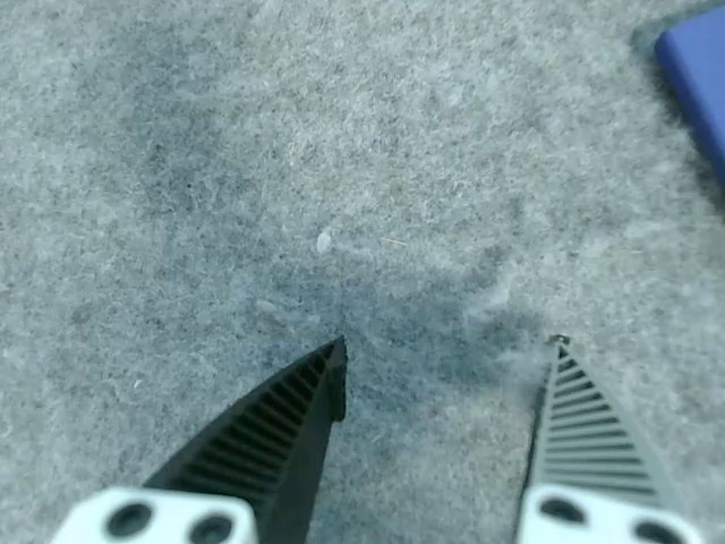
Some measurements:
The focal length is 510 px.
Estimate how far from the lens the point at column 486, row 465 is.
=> 13.1 centimetres
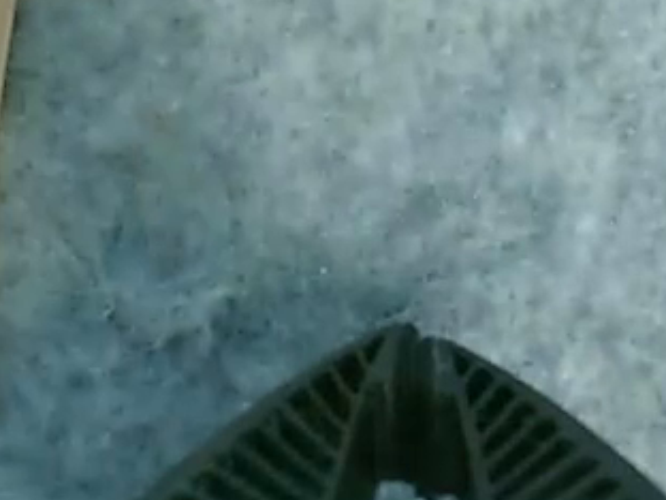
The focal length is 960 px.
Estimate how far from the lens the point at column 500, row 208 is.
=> 13.7 centimetres
